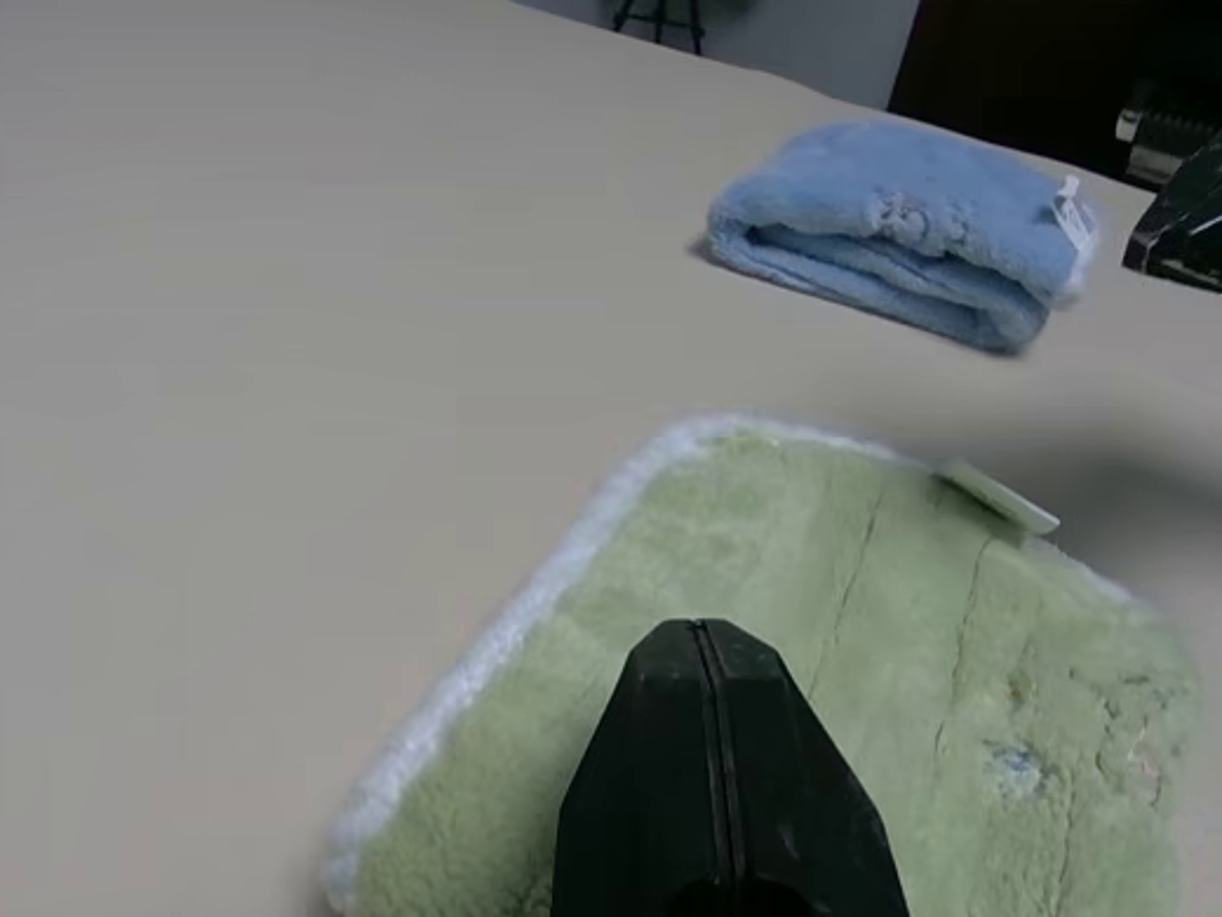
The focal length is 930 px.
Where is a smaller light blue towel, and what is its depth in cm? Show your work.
Position in the image: (905, 222)
Endpoints: (752, 173), (1081, 277)
Size in pixels = √((1081 − 752)² + (277 − 173)²) = 345 px
Real size ≈ 15.3 cm
Distance = focal length × real size / size in pixels = 930 × 15.3 / 345 = 41.2 cm
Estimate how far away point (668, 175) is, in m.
0.544
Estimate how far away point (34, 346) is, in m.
0.320
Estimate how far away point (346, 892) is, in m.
0.161
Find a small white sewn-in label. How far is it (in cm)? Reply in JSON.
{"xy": [959, 478], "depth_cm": 26.5}
